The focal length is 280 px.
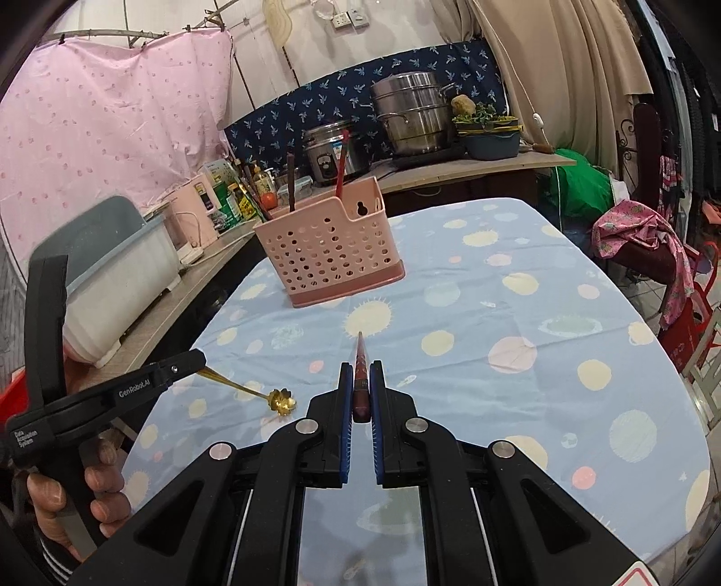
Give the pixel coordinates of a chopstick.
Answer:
[361,379]

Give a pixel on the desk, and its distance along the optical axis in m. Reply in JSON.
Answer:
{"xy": [496, 316], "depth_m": 0.279}

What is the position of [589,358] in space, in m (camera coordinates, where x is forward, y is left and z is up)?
(0.190, -0.209, -0.051)

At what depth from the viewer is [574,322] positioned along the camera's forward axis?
22.9cm

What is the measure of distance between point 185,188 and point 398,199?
0.727m

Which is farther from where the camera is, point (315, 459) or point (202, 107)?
point (202, 107)

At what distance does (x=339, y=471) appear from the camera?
6.3 centimetres

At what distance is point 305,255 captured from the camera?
0.386 metres

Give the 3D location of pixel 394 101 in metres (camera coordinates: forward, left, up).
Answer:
(0.799, -0.115, 0.714)

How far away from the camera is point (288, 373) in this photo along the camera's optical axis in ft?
1.043

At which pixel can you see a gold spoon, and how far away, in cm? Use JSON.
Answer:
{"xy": [271, 397], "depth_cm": 27.0}

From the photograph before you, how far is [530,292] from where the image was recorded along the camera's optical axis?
11.32 inches

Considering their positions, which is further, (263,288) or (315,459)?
(263,288)

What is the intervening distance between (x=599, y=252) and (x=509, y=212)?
0.609m

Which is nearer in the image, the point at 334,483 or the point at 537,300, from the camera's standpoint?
the point at 334,483

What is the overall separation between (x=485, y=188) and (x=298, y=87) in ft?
3.618

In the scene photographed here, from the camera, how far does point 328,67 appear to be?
1051 millimetres

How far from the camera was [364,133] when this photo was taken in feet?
3.918

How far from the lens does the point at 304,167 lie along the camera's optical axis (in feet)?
4.036

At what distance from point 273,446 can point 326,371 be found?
0.240 m
